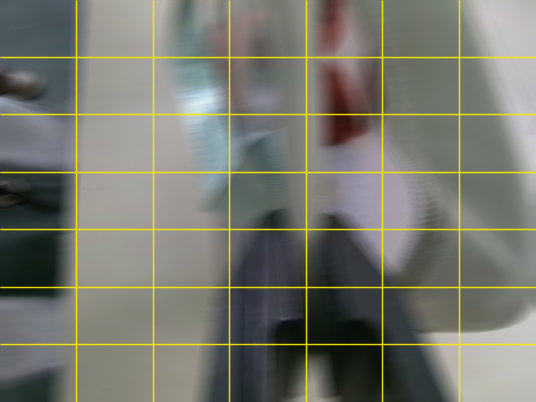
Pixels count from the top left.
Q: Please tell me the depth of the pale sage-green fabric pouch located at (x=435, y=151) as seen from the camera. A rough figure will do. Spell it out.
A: Four inches
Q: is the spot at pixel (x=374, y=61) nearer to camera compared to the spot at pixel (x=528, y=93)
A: Yes
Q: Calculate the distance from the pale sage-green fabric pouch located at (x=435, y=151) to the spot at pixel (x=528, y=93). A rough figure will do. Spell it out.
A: Thirteen inches
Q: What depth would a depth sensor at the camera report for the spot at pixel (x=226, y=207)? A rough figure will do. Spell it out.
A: Five inches
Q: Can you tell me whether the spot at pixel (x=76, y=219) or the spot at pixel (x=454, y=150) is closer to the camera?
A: The spot at pixel (x=454, y=150)
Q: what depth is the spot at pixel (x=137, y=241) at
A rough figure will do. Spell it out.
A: Nine inches
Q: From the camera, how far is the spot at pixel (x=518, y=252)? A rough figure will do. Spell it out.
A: Three inches
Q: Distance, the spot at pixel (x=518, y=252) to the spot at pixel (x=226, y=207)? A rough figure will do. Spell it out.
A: Three inches
